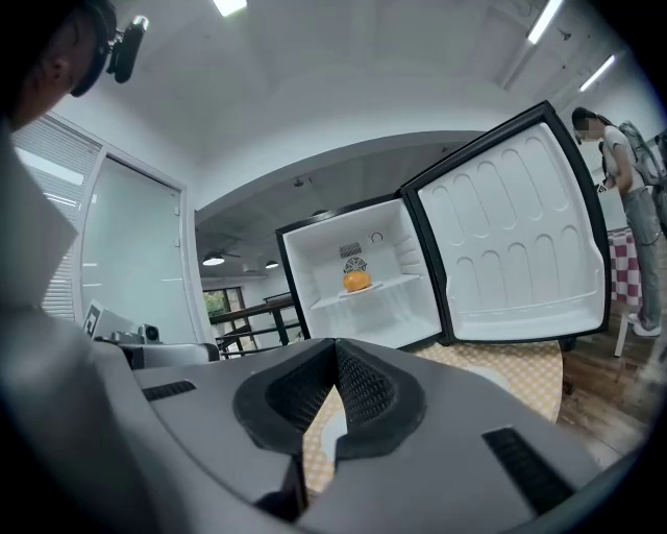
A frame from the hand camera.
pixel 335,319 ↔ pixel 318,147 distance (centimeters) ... 147.7
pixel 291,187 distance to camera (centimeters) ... 270.7
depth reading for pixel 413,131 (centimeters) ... 118.8
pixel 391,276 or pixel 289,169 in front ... pixel 391,276
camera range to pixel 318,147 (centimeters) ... 128.3
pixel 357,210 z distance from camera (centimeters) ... 44.1
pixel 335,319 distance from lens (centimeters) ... 63.7
